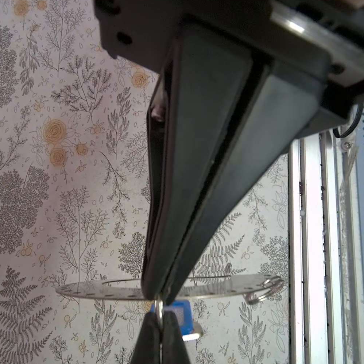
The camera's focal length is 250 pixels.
(1) Tell me the distance between the camera and the spot at (103, 227).
Solution: 35.8 centimetres.
(2) Give the depth of the spot at (70, 112) relative to the camera.
Solution: 39.1 centimetres.
(3) What's the camera's distance to the spot at (295, 275)?
Solution: 35.1 centimetres.
(4) Give the depth of the spot at (18, 144) relative to the camera.
Solution: 37.9 centimetres.
(5) Say the depth of the spot at (315, 242).
Solution: 36.1 centimetres.
(6) From the camera, how far is the spot at (82, 213)?
Solution: 36.1 centimetres.
